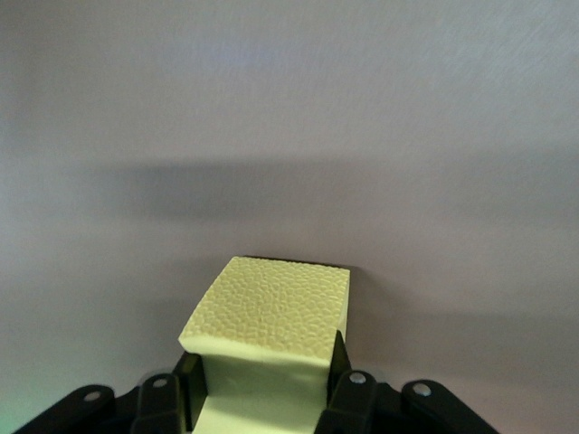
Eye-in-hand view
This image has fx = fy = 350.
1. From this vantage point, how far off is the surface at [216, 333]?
From where the picture was taken, the surface at [216, 333] is about 12.6 cm away.
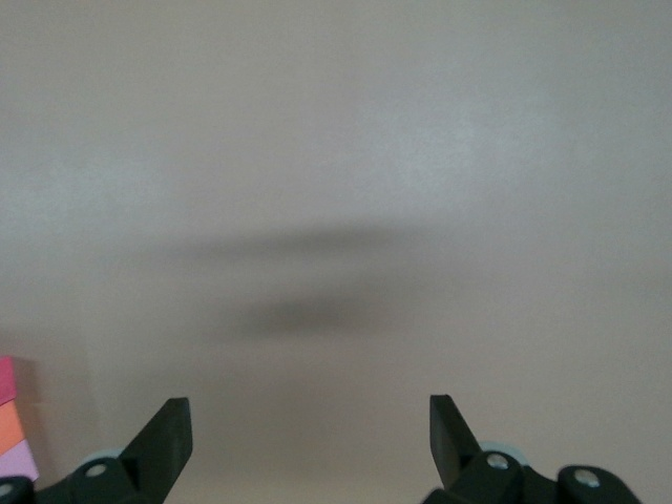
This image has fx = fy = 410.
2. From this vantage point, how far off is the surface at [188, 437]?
From where the picture was taken, the surface at [188, 437] is about 15.0 cm away.
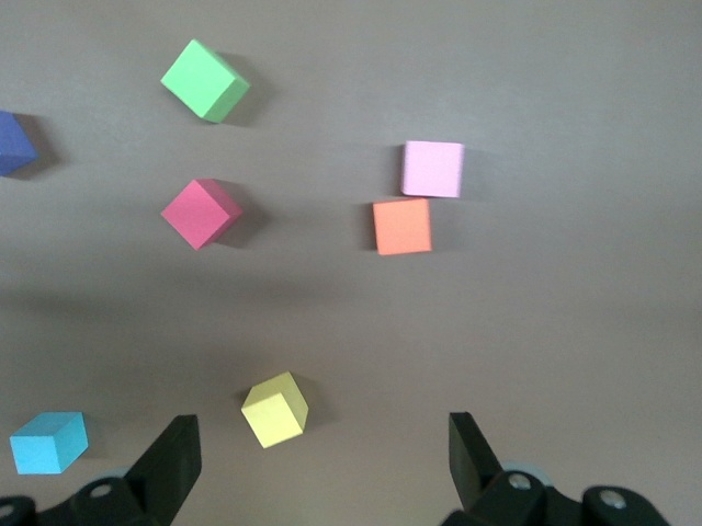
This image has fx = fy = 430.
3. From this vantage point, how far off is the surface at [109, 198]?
From where the picture was taken, the surface at [109, 198] is about 55.6 cm away.
